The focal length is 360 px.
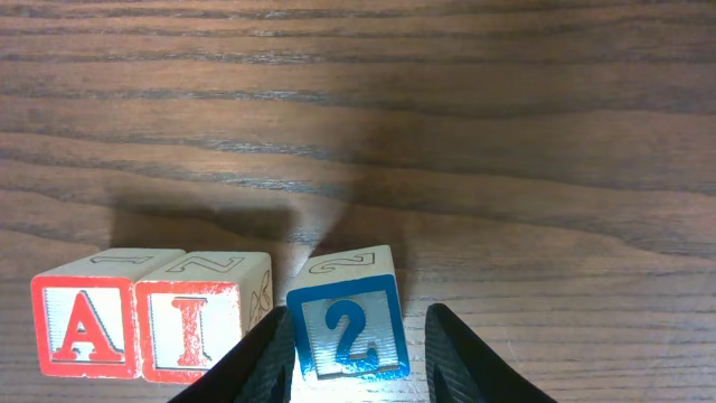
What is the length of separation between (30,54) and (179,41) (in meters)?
0.053

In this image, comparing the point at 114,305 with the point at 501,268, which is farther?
the point at 501,268

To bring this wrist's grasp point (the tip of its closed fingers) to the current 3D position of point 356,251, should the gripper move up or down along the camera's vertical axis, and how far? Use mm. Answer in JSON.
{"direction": "up", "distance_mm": 18}

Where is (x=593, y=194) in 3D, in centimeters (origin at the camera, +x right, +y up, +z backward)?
(7.8, 0.2, -11.8)

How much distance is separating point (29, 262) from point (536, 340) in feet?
0.604

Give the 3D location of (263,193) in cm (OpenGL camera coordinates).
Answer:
(-3.1, 0.2, -12.4)

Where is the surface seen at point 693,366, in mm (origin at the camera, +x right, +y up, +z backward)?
(115, -57, -123)

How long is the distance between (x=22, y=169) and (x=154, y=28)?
70 mm

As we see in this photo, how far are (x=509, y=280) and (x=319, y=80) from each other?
9.2 cm

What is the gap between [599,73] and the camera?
113 mm

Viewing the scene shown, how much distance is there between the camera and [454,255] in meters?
0.123

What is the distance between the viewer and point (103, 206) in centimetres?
12.8

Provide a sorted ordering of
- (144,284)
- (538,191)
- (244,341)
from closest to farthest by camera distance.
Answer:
(244,341), (144,284), (538,191)

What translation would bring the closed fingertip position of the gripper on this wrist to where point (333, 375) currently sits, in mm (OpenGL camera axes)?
(-5, -12, -1)

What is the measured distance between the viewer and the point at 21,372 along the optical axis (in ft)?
0.451

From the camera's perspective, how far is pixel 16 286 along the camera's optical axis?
5.24 inches

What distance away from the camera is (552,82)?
0.114 metres

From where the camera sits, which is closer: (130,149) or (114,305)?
(114,305)

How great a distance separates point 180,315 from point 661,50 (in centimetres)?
16.3

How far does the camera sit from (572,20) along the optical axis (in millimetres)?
112

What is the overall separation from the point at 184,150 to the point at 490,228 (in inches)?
4.21

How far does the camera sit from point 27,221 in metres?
0.130

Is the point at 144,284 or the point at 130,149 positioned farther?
the point at 130,149

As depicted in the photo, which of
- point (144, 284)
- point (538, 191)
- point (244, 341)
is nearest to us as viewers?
point (244, 341)

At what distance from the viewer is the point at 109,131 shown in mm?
124

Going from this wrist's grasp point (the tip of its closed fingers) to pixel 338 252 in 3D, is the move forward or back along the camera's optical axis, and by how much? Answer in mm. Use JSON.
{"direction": "forward", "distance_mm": 30}

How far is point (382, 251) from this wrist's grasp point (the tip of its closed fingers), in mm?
30
